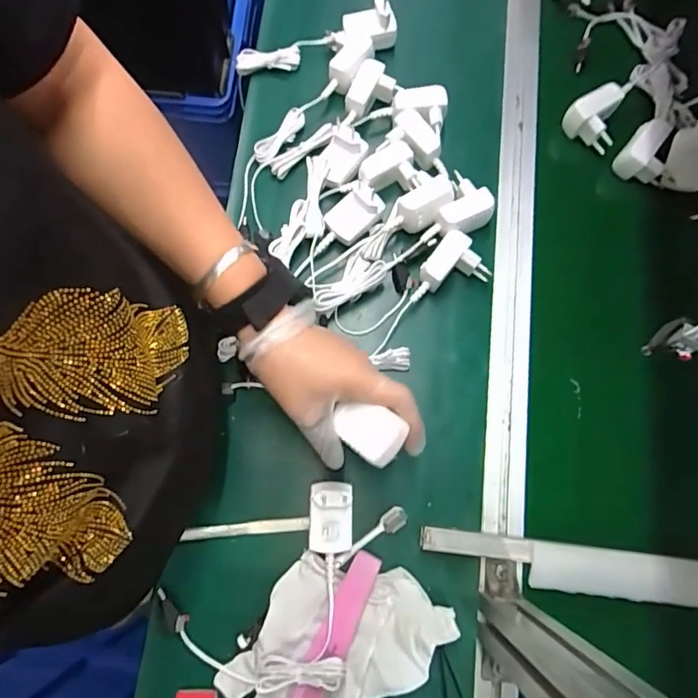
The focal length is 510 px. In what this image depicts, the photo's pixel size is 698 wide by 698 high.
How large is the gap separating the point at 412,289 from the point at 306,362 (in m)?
0.215

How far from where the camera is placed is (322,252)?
0.561 meters

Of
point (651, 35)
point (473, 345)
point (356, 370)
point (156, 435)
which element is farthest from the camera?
point (651, 35)

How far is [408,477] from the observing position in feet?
1.662

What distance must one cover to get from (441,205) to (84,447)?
1.338 ft

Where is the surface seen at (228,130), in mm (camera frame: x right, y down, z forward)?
(-212, -384, 895)

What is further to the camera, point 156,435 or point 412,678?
point 412,678

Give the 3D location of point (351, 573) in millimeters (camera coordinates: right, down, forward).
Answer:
(2, 204, 463)

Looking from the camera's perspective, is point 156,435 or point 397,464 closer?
point 156,435

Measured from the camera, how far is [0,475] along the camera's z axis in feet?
0.728

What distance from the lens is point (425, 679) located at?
1.455 ft

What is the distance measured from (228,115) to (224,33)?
129 millimetres

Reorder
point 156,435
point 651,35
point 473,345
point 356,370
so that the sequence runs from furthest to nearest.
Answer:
point 651,35, point 473,345, point 356,370, point 156,435

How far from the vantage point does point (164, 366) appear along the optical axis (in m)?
0.313

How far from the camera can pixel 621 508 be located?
1.581ft

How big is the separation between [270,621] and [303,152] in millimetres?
479

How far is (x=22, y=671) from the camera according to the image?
0.827 m

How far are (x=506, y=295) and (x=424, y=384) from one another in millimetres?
134

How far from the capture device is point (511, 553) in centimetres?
46.0

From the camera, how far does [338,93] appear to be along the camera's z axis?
59.7cm

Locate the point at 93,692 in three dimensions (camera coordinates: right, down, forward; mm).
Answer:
(-389, 523, 774)

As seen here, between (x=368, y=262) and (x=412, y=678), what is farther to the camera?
(x=368, y=262)

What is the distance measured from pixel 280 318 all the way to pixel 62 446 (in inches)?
6.31
